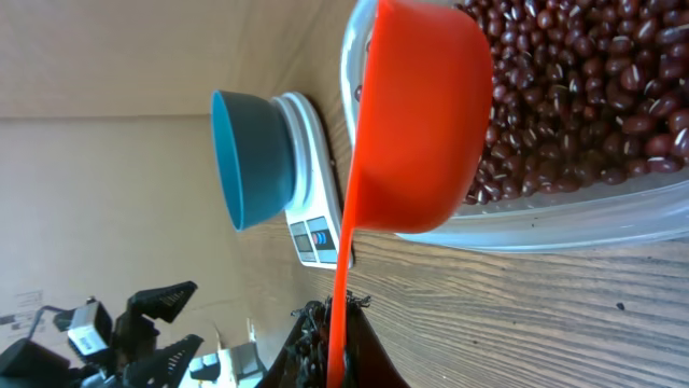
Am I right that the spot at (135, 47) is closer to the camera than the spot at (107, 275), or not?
Yes
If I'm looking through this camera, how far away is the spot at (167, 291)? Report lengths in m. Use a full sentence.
Along the camera's viewing axis, the spot at (167, 291) is 0.480 metres out.
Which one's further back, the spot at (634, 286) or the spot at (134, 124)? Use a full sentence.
Between the spot at (634, 286) and the spot at (134, 124), the object deeper in the scene is the spot at (134, 124).
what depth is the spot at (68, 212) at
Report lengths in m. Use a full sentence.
The spot at (68, 212) lies at roughly 0.963 metres from the camera.
